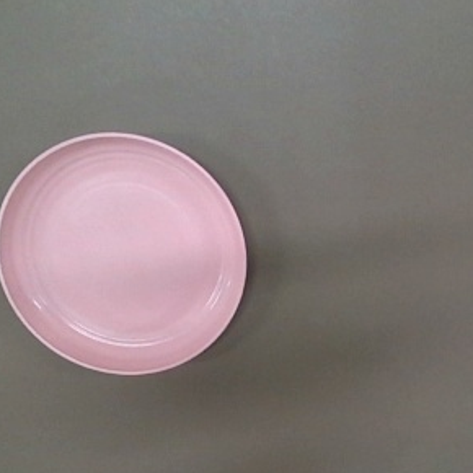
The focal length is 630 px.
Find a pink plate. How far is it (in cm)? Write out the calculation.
Pixel: (119, 240)
Endpoints: (120, 134), (120, 372)
Size in pixels = 372 − 134 = 238 px
True size ≈ 19.7 cm
Depth = focal length × true size ÷ size in pixels = 630 × 19.7 ÷ 238 = 52.1 cm
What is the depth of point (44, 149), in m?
0.497
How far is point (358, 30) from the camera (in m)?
0.482
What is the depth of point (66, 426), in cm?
57.4
